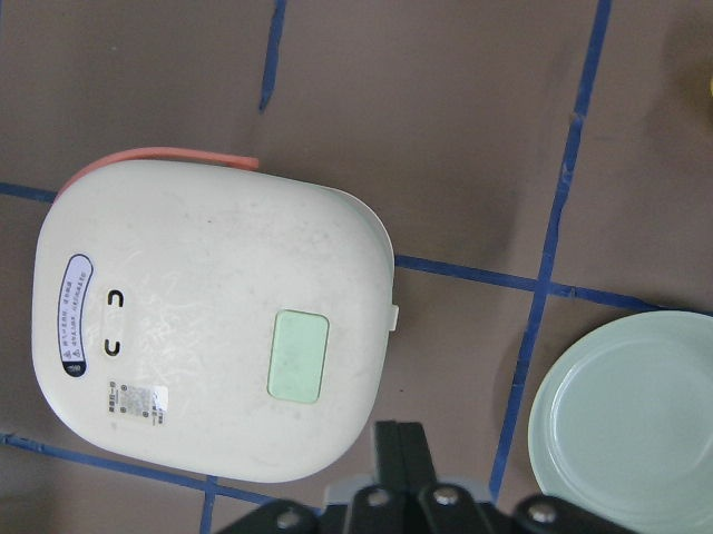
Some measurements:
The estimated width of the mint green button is 2.5 cm.
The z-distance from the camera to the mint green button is 24.6 cm.
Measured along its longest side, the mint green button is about 4.4 cm.
